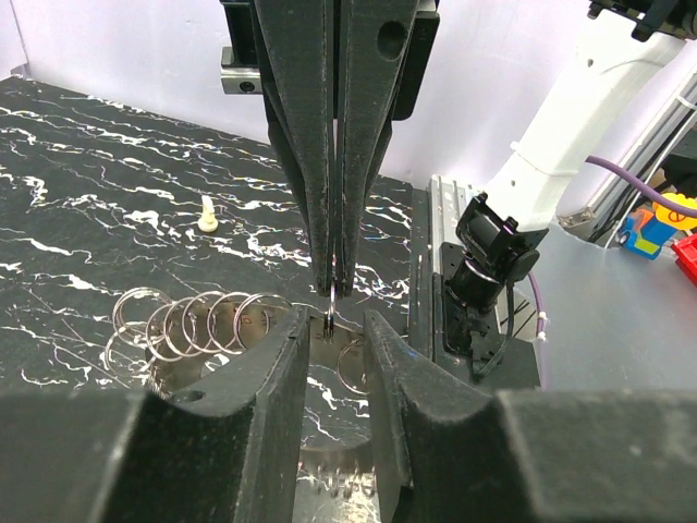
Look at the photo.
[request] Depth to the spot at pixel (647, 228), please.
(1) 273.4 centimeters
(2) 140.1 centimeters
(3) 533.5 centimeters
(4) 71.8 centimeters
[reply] (4)
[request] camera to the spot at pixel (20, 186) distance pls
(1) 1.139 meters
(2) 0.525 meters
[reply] (2)
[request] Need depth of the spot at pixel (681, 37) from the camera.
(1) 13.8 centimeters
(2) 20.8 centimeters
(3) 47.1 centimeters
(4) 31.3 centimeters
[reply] (4)
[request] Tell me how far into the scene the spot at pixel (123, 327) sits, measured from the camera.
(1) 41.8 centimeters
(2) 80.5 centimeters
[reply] (1)
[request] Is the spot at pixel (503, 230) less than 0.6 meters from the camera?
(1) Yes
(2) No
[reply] (1)
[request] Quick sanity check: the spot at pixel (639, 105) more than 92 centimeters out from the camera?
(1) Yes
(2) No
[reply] (2)
